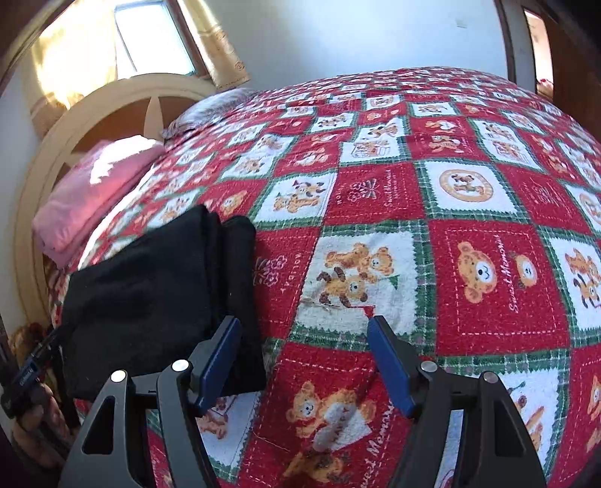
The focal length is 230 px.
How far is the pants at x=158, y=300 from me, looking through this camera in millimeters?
That's 136mm.

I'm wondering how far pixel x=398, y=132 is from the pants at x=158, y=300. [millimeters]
About 335mm, straight-line.

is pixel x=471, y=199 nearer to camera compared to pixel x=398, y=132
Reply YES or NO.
YES.

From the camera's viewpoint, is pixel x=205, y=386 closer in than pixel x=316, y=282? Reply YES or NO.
YES.

